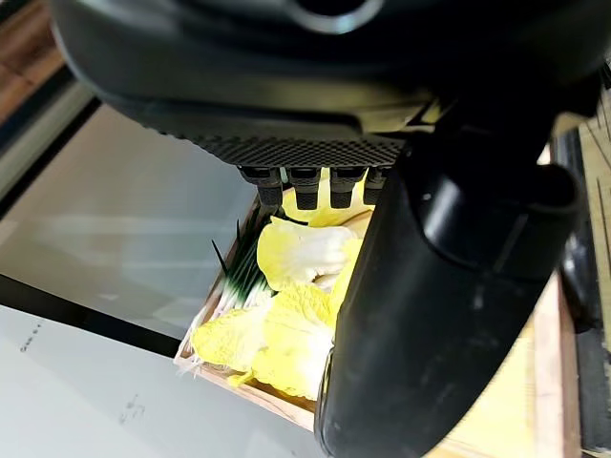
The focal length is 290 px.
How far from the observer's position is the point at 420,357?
6.4 cm

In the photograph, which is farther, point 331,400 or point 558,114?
point 331,400

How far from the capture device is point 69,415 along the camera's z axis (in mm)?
529

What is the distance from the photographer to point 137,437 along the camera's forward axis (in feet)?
1.905

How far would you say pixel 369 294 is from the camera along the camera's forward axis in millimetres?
69

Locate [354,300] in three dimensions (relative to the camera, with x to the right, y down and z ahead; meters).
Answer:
(0.009, 0.015, 0.075)

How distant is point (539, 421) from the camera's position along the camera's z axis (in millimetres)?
195

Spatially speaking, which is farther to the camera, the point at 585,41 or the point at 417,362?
the point at 417,362

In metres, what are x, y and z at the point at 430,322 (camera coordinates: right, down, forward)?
(0.023, 0.017, 0.060)

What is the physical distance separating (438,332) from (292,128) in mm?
53

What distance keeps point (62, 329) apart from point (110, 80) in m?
0.711

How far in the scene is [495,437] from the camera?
0.199m

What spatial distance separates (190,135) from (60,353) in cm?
70.2

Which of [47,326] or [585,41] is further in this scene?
[47,326]

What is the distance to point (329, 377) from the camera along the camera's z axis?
0.302 ft

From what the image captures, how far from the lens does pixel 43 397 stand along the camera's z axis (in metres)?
0.514
